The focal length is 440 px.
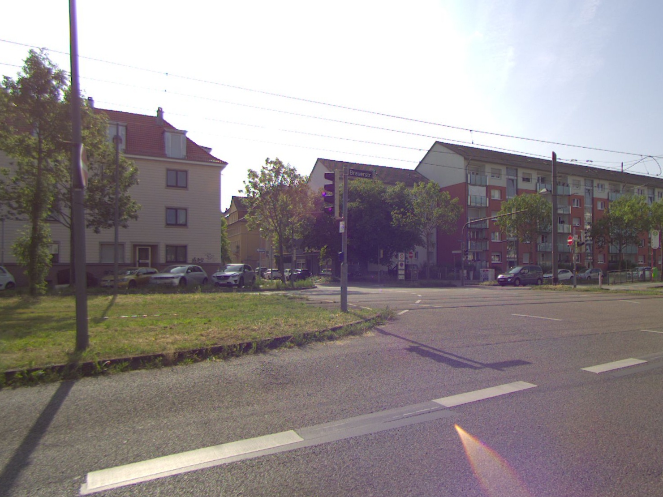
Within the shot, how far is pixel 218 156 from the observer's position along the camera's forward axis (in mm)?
38975

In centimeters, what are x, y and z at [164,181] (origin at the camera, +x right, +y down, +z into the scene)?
(-1362, -528, 3737)

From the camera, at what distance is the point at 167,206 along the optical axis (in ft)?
135

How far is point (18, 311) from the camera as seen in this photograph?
1107cm

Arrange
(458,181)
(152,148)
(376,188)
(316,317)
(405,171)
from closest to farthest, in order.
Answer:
(316,317), (152,148), (376,188), (458,181), (405,171)

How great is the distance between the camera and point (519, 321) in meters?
9.89

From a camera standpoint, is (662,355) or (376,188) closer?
(662,355)

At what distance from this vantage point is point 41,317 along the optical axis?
33.4 feet

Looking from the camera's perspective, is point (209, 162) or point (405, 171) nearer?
point (209, 162)

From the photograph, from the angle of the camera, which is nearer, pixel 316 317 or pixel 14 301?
pixel 316 317

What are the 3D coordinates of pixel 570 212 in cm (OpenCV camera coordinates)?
(3483, -509, 6212)

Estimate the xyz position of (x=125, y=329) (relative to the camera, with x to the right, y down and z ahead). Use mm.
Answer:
(-3455, 1321, 7680)

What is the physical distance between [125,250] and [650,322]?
1385 inches

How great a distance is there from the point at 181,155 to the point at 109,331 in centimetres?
3238

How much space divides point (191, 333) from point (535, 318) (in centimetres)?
786

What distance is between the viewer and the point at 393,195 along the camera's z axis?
4380 centimetres

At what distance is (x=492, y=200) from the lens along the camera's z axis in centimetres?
5590

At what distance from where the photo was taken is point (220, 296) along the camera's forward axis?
15.8 meters

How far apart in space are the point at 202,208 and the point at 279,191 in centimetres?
758

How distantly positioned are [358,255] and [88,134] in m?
32.9

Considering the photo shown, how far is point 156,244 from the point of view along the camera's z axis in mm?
36818

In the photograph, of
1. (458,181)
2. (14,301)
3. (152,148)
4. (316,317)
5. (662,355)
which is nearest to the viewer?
(662,355)

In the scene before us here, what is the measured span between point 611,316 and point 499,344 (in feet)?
18.7
